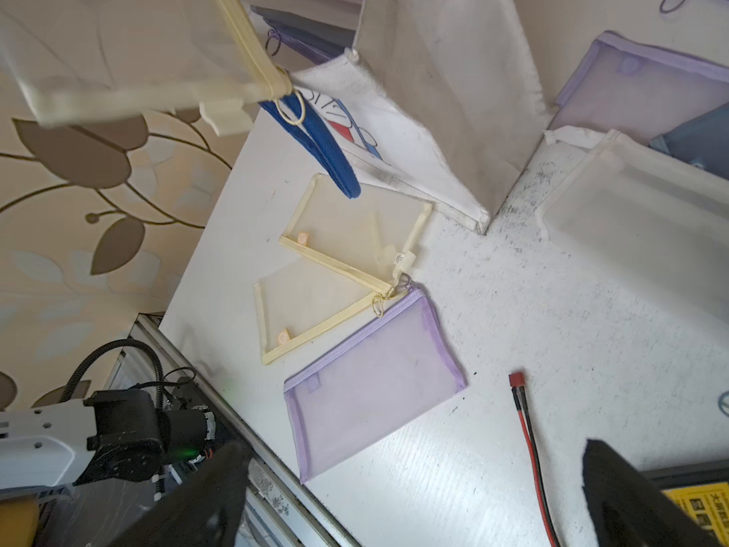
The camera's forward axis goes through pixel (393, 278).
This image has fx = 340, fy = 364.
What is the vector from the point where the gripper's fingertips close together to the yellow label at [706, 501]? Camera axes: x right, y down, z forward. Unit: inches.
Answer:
[7.9, 3.7, 5.2]
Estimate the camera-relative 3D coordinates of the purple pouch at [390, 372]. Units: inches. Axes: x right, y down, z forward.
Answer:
[-0.7, 4.2, 15.0]
